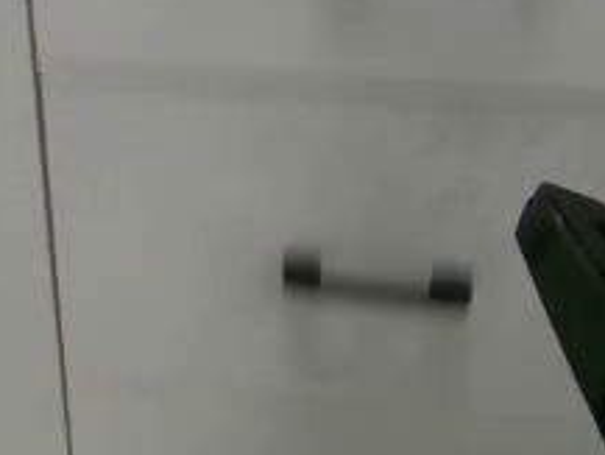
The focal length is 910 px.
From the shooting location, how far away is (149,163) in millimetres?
479

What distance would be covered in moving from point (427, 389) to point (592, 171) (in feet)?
0.52

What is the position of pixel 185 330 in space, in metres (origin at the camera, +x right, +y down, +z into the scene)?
(-0.070, 0.062, 0.538)

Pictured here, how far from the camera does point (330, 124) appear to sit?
46.5 cm

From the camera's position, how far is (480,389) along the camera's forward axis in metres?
0.55

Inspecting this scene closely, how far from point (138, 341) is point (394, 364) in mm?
150

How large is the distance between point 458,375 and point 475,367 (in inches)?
0.43

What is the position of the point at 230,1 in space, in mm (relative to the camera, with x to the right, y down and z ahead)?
(-35, -104, 434)

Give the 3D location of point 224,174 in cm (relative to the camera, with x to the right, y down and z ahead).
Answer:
(-4.2, -2.7, 48.2)

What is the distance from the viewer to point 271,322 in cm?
53.1

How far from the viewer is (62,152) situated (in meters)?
0.48

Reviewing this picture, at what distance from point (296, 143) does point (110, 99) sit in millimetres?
97

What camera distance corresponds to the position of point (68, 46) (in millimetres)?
447

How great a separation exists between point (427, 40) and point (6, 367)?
1.051 ft

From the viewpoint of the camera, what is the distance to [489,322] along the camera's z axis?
52.6cm

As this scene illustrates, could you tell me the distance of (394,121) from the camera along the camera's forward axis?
464mm

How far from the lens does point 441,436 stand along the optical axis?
0.57 meters

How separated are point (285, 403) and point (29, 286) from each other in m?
0.17
